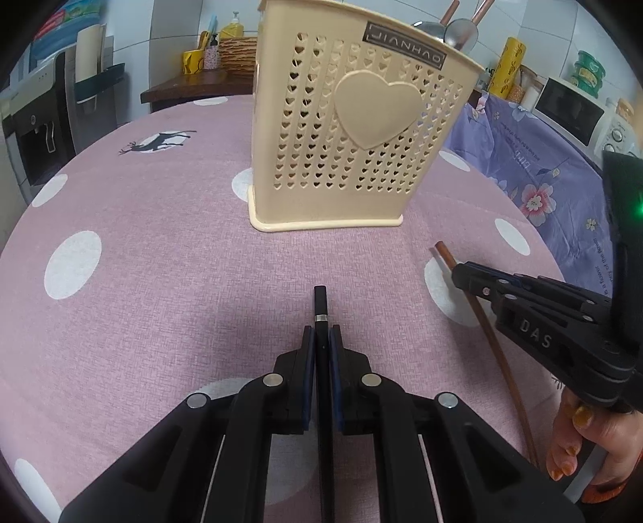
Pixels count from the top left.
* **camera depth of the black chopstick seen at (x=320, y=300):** 0.140 m.
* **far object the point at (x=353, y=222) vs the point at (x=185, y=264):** The point at (x=353, y=222).
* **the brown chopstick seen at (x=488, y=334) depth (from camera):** 0.154 m.
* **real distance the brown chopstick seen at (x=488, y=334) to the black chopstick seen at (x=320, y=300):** 0.134 m.
